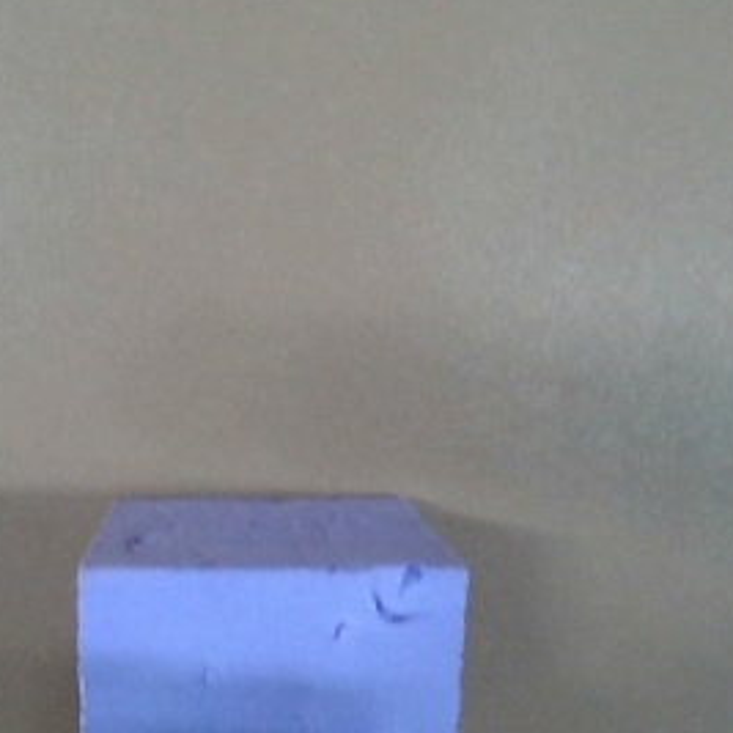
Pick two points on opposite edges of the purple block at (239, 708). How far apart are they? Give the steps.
Physical size ≈ 6.1 cm
Opposite edges: (80, 708), (459, 708)
Size in pixels = 459 - 80 = 379 px
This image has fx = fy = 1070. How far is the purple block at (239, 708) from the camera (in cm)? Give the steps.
Distance = focal length · physical size / size in pixels = 1070 · 6.1 / 379 = 17.2 cm
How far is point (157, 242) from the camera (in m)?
0.218
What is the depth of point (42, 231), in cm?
21.7
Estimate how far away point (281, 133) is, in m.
0.217
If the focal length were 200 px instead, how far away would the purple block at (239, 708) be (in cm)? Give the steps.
Distance = focal length · physical size / size in pixels = 200 · 6.1 / 379 = 3.2 cm
